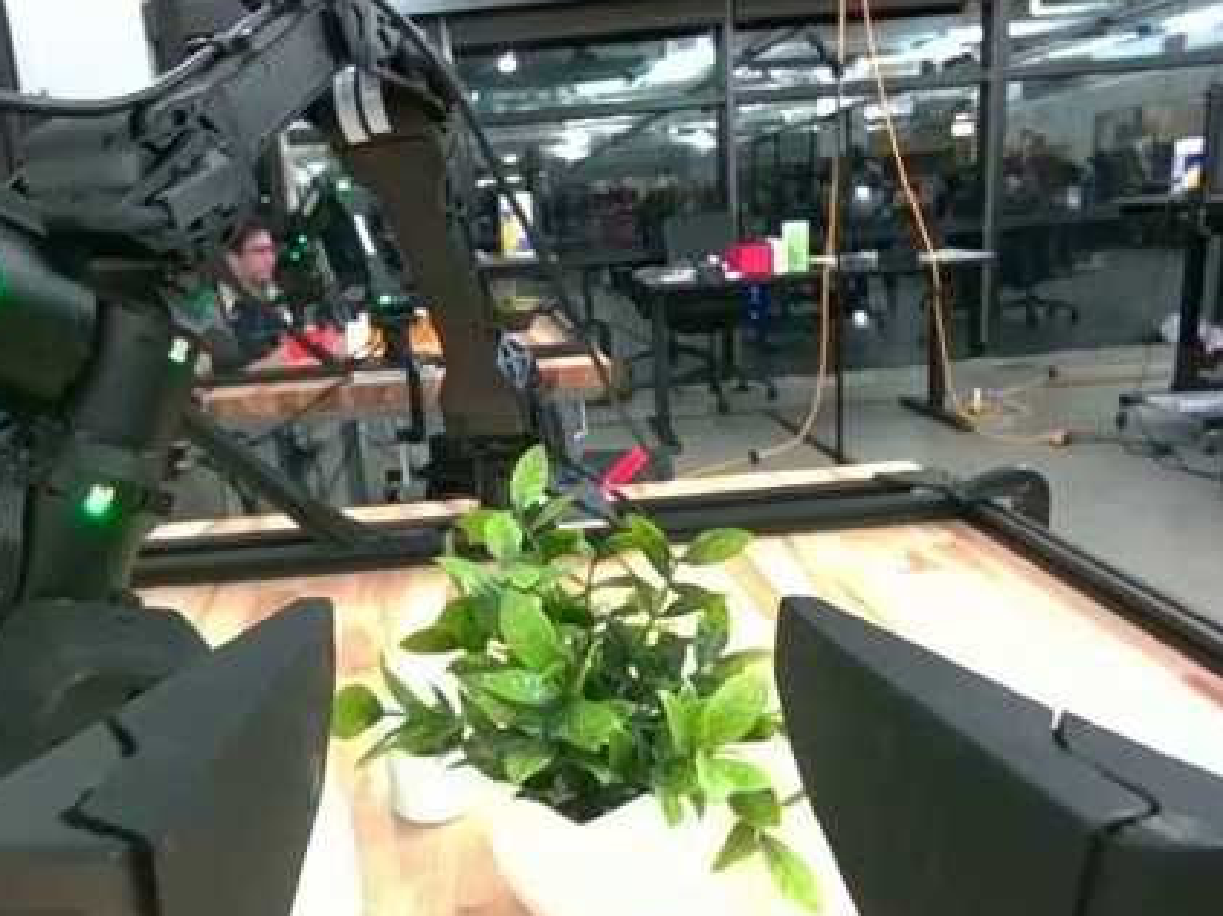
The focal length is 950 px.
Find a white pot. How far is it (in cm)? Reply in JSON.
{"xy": [604, 879], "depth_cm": 31.9}
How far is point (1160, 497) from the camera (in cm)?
325.6
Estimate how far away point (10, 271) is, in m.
0.278
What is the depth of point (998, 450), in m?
3.738
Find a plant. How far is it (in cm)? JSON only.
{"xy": [604, 705], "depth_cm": 30.4}
